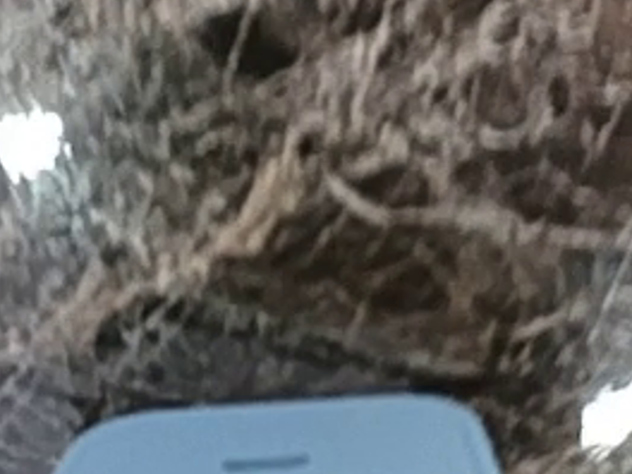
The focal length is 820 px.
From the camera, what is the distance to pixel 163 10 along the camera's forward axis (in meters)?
0.080

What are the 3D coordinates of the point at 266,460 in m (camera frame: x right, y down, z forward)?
(-0.005, 0.022, 0.079)

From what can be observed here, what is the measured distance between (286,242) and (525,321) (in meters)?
0.027

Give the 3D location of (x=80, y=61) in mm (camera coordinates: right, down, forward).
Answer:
(-24, -18, 81)

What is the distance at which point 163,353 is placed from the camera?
3.45 inches

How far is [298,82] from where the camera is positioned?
0.266 feet

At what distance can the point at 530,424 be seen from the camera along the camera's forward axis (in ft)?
0.292

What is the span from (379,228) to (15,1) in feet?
0.147

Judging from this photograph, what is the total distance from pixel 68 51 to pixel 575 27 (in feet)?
0.169

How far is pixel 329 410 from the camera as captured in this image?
85 mm

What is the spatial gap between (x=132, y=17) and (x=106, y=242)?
0.93 inches

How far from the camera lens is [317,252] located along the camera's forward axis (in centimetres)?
8.5

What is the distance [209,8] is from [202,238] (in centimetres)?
2.4

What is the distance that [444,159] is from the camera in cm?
8.3

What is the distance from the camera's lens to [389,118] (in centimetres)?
8.2

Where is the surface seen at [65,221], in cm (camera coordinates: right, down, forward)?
(-2.7, -0.2, 8.5)

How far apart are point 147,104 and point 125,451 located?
0.036 metres

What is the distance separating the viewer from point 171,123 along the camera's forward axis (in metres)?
0.082
